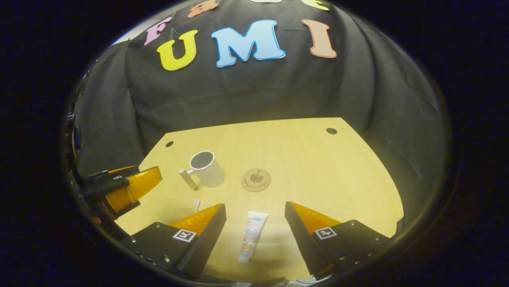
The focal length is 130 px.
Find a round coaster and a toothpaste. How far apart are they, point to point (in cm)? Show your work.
Round coaster: at (255, 180), depth ≈ 37.7 cm
Toothpaste: at (257, 217), depth ≈ 27.9 cm
Difference in the image plane ≈ 8.7 cm
Depth difference = 37.7 - 27.9 = 9.8 cm
Distance = √(difference in the image plane² + depth difference²) = √(8.7² + 9.8²) = 13.1 cm
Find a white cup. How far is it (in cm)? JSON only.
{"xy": [209, 166], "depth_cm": 32.4}
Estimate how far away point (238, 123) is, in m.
0.742
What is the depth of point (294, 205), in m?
0.129
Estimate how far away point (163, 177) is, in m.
0.422
